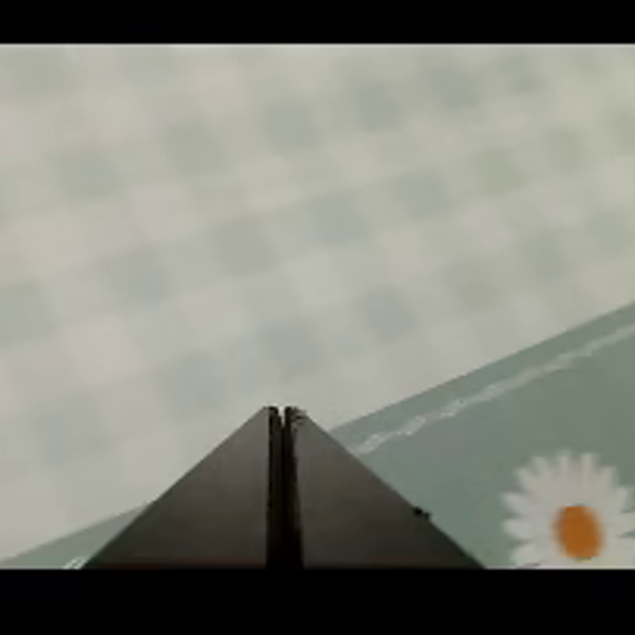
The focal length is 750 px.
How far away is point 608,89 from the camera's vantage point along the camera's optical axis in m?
0.67

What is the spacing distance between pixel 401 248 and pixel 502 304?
0.299 feet

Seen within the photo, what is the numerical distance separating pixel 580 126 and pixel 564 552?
13.71 inches

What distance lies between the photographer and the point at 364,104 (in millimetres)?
567

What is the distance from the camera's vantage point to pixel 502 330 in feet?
1.87

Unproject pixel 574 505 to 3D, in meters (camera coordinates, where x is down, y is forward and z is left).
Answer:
(0.137, 0.554, -0.187)

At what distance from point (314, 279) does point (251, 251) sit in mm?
48

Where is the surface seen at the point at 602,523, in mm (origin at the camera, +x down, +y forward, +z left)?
(152, 559, -209)

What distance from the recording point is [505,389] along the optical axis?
557 millimetres

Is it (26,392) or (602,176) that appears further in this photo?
(602,176)

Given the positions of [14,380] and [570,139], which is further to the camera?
[570,139]

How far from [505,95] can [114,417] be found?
1.332 ft

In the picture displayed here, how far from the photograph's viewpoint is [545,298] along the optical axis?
0.59 meters

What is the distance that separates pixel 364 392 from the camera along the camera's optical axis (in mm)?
513

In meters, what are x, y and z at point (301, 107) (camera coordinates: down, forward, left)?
(-0.152, 0.546, 0.011)

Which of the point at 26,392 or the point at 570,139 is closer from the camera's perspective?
the point at 26,392

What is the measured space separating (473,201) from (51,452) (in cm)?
35.9

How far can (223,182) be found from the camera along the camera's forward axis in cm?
51.1

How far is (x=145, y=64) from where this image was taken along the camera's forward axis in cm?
50.9

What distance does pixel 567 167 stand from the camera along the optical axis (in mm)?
630

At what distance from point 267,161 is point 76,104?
0.433ft
